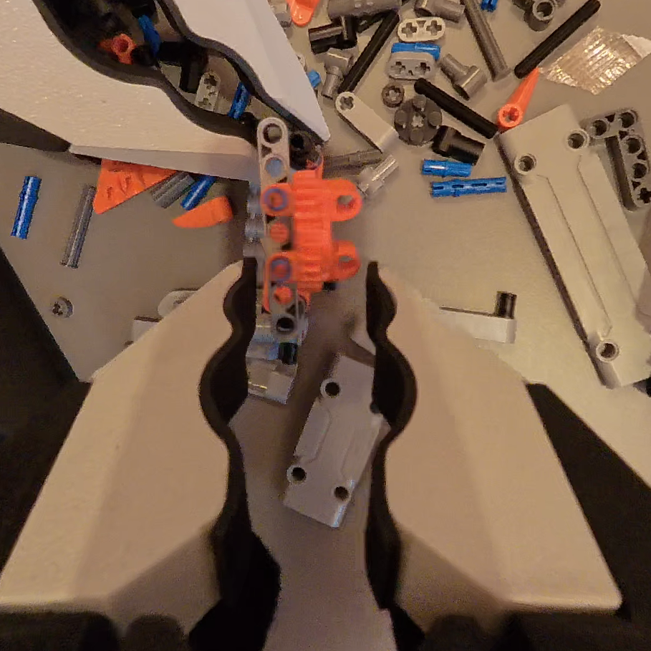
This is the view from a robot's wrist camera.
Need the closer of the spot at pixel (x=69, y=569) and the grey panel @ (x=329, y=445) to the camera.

spot at pixel (x=69, y=569)

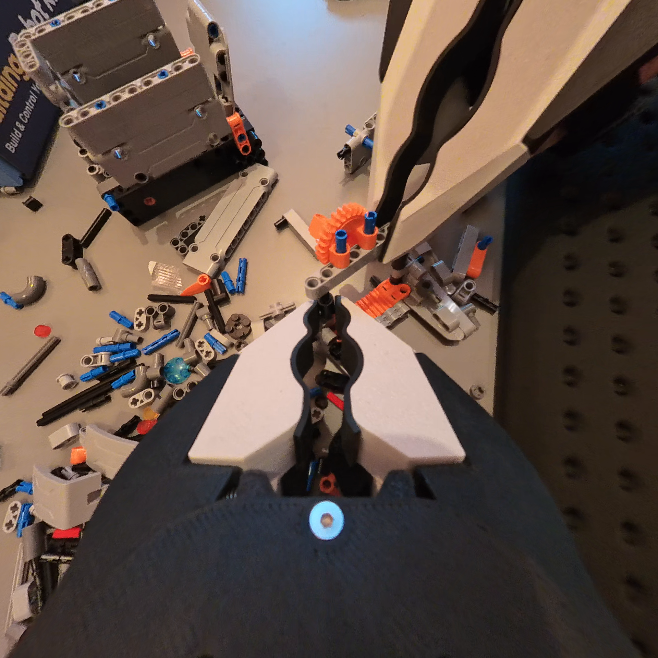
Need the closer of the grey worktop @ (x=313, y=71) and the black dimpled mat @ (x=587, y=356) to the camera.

black dimpled mat

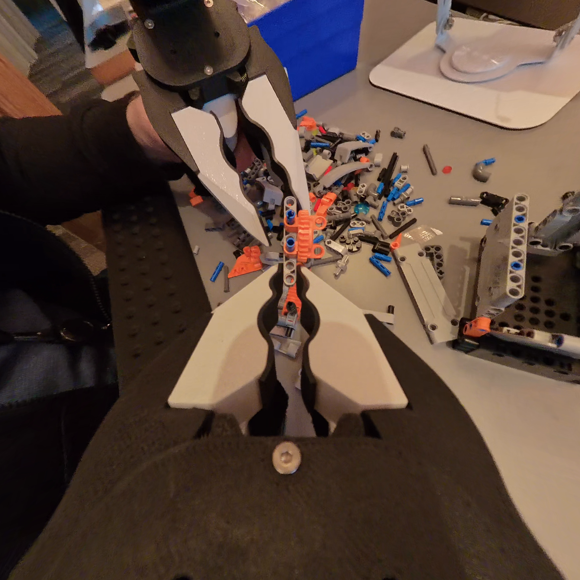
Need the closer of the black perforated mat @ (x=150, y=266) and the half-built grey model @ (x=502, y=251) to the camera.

half-built grey model

